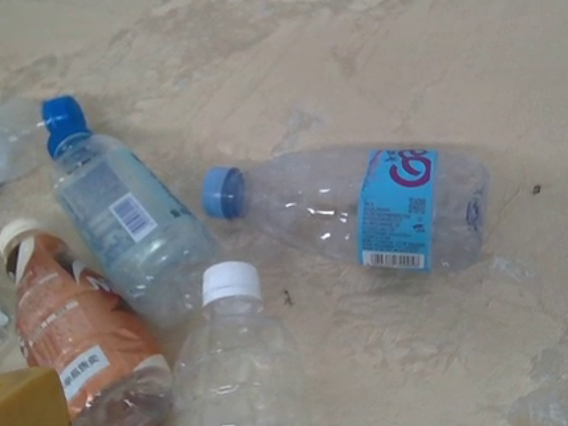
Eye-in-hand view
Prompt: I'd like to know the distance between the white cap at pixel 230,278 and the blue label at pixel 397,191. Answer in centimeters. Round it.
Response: Best guess: 10cm.

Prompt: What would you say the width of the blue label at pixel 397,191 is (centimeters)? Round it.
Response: 4cm, roughly.

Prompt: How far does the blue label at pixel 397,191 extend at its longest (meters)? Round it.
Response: I'd guess 0.06m.

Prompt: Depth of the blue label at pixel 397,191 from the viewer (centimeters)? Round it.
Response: Roughly 27cm from the viewpoint.

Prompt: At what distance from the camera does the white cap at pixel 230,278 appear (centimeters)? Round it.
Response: It's 27cm away.

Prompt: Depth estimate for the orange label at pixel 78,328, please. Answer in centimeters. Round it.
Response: I'd say 26cm.

